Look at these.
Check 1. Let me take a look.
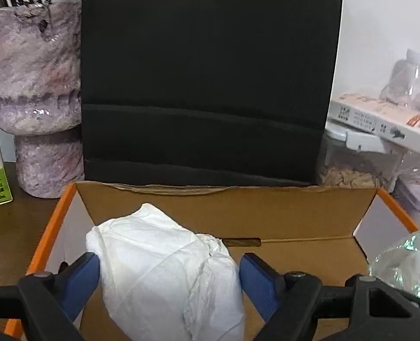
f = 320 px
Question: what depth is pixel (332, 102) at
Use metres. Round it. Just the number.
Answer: 0.34

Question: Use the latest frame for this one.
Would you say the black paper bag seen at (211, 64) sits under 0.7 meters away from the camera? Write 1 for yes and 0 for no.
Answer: 1

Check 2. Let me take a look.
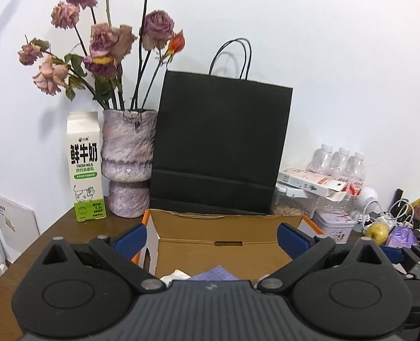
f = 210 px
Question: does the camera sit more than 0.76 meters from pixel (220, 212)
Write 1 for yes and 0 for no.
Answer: 0

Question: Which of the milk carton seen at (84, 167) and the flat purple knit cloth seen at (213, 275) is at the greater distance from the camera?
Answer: milk carton

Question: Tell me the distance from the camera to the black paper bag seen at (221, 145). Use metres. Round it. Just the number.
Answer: 0.39

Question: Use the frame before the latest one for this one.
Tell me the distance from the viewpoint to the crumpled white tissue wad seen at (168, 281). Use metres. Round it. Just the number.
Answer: 0.13

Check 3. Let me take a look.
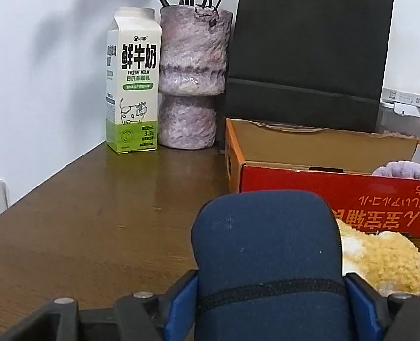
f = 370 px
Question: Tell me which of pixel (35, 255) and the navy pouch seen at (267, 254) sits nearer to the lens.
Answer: navy pouch seen at (267, 254)

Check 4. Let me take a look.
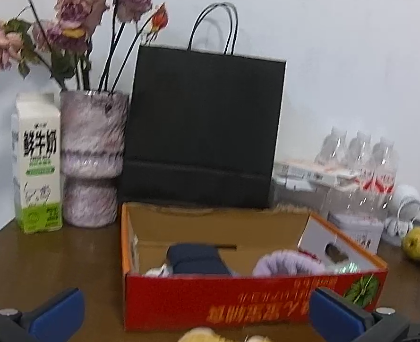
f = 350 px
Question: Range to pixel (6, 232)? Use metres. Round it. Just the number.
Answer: 0.52

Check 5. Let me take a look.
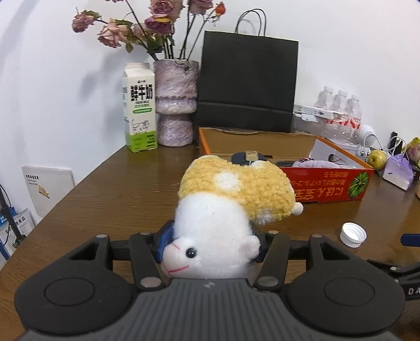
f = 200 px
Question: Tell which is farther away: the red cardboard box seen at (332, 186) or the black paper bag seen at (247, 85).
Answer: black paper bag

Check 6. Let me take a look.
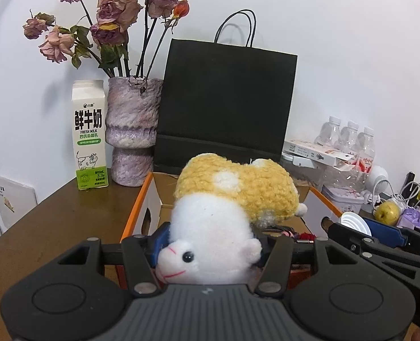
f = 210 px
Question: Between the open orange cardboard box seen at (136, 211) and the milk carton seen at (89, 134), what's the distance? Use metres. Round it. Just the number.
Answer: 0.24

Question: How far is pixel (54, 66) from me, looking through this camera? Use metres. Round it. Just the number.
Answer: 0.47

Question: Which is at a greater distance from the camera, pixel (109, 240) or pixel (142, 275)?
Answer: pixel (109, 240)

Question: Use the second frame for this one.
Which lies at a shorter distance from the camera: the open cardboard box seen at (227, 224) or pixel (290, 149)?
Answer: open cardboard box seen at (227, 224)

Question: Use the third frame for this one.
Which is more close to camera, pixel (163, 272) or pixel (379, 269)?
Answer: pixel (379, 269)

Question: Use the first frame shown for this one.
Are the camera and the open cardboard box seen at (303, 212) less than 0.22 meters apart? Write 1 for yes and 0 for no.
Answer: 0

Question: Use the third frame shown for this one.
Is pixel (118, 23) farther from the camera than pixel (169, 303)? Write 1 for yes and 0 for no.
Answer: 1

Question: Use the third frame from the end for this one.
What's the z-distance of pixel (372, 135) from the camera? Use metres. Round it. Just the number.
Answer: 0.72

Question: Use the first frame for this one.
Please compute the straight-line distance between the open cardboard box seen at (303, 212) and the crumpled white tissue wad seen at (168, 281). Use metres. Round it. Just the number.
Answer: 0.22

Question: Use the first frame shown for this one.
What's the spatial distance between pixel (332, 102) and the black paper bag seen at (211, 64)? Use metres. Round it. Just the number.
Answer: 0.14

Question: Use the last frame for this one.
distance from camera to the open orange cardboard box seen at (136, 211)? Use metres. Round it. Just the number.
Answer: 0.25

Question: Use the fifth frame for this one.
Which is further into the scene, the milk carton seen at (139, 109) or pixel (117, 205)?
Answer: milk carton seen at (139, 109)

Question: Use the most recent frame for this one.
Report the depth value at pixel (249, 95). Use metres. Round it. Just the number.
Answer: 0.38

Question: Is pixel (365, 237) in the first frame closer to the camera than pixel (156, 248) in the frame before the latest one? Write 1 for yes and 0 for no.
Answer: 0

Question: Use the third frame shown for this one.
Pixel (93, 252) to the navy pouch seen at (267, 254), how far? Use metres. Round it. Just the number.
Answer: 0.21

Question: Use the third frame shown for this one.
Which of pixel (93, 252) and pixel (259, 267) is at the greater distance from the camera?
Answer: pixel (93, 252)

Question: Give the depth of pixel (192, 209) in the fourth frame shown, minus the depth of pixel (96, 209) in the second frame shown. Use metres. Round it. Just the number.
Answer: 0.19

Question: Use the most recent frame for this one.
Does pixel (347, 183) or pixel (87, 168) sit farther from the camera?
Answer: pixel (347, 183)

